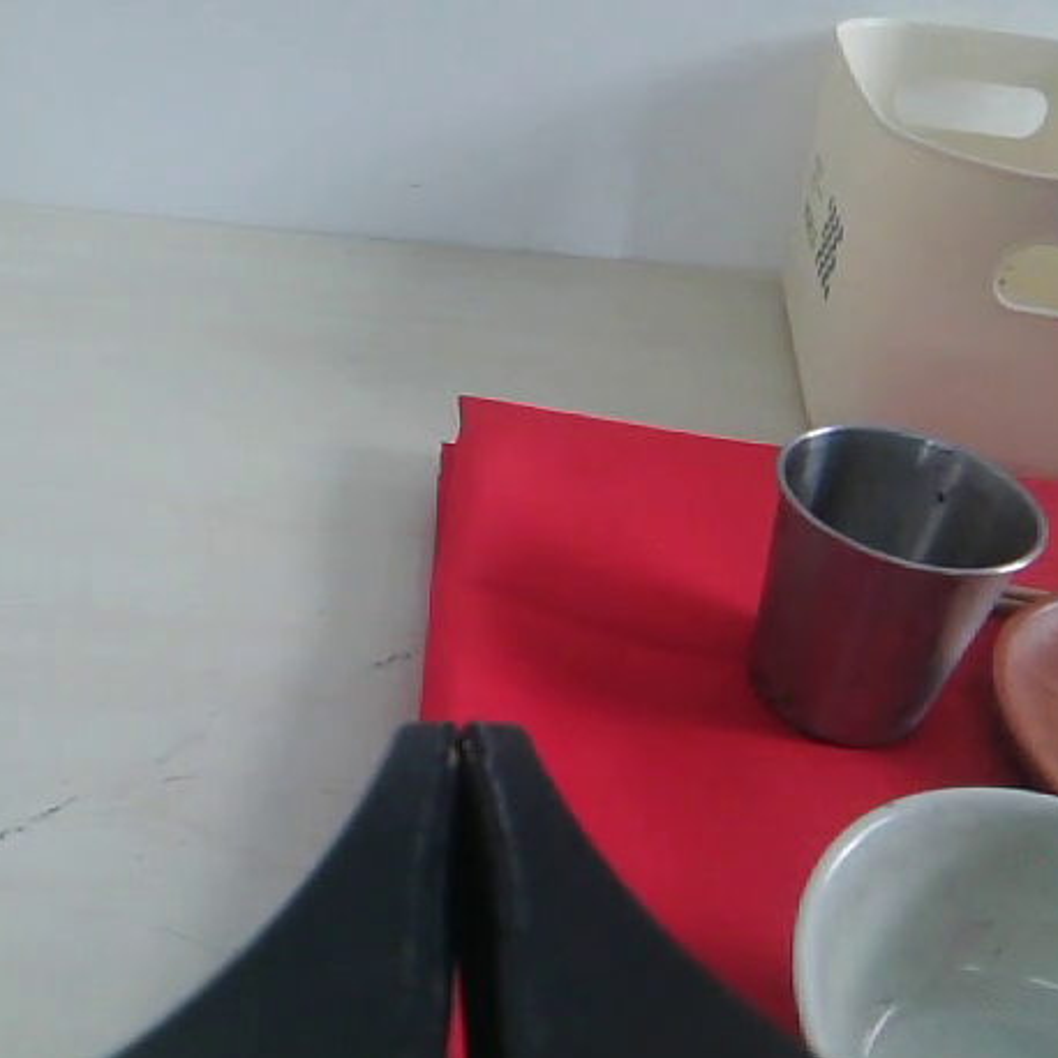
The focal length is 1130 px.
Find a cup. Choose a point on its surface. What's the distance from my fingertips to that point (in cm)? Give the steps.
Where the fingertips would meet: at (473, 806), depth ≈ 12.0 cm
Cup: at (890, 578), depth ≈ 31.5 cm
Forward = object depth − fingertip depth = 31.5 − 12.0 = 19.5 cm
Right of the fingertips ≈ 11.8 cm
Down from the fingertips ≈ -1.1 cm
Straight-line distance = √(forward² + right² + down²) = √(19.5² + 11.8² + (-1.1)²) = 22.8 cm
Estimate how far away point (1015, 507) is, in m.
0.345
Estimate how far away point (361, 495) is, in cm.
46.1
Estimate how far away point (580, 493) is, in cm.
42.7
